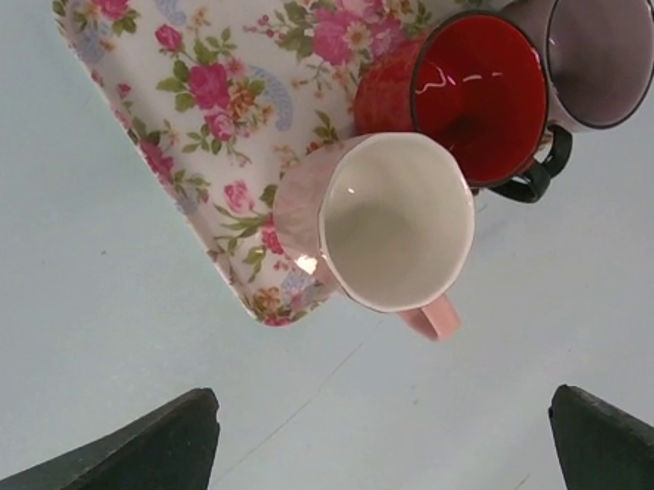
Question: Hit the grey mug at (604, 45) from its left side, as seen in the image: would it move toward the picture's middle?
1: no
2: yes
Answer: 1

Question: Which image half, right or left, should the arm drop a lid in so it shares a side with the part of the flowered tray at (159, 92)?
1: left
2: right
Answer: 1

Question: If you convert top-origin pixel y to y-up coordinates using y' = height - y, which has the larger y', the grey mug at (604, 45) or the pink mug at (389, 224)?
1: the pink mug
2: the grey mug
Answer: 2

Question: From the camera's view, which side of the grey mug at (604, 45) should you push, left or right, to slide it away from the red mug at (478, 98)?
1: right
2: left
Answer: 2

